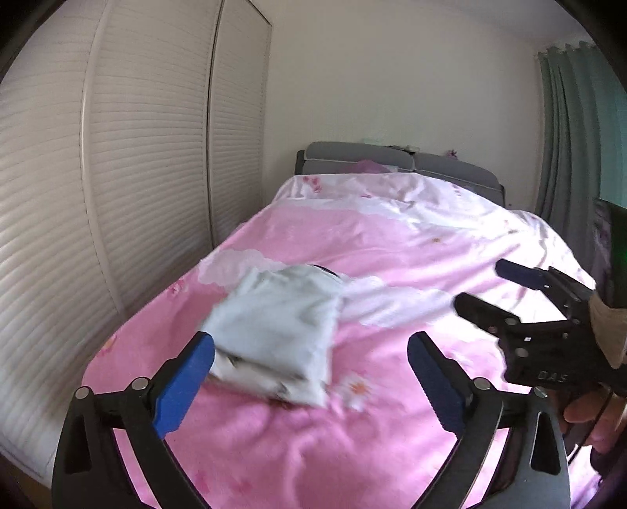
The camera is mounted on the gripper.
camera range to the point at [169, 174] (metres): 1.000
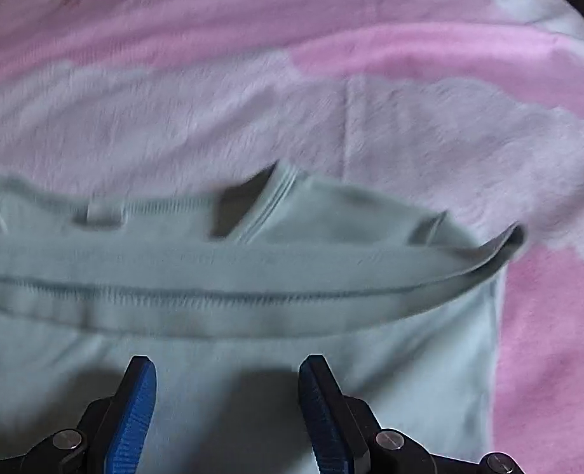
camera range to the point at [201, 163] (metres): 0.204
